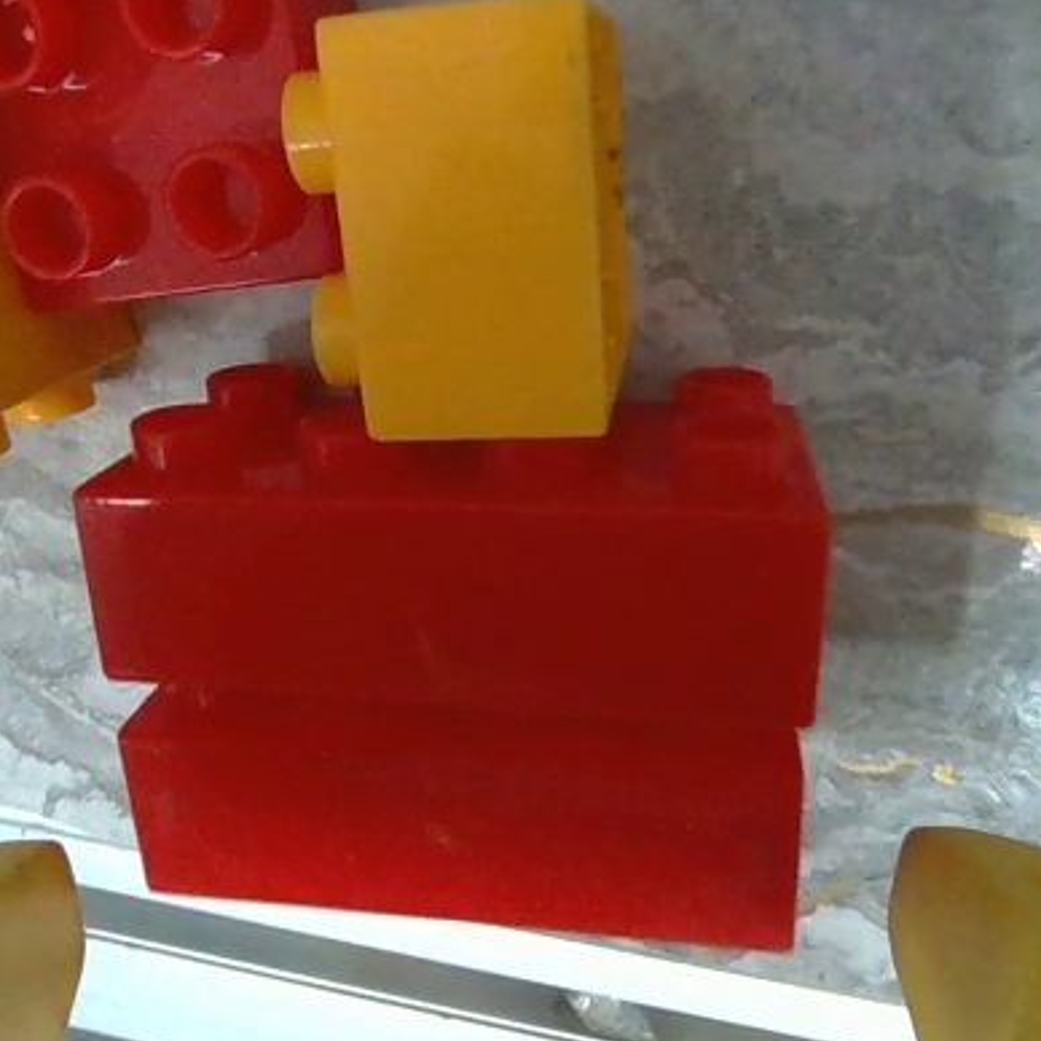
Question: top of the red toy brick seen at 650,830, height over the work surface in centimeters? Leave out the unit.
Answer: 3.5

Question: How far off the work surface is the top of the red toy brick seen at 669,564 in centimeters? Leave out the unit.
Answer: 3.2

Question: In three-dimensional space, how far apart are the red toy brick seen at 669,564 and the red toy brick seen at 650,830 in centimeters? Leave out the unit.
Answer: 2.4

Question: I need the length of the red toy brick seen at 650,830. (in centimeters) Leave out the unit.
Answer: 6.0

